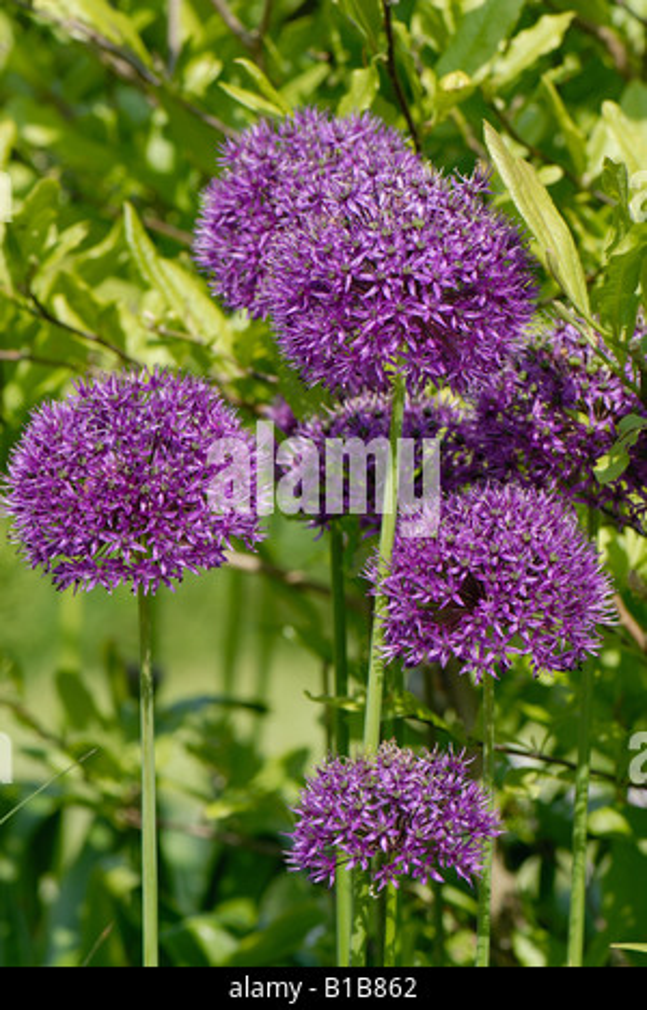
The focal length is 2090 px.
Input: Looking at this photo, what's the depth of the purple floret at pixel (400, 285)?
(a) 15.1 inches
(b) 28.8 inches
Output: b
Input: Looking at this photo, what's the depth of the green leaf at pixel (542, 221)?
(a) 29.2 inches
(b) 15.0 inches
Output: a
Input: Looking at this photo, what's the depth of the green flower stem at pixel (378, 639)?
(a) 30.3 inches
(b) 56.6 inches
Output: a
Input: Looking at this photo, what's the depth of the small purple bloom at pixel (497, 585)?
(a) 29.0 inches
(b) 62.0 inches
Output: a
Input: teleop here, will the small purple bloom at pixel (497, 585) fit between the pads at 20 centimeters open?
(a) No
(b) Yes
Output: b
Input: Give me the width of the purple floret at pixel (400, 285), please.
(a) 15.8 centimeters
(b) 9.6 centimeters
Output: b
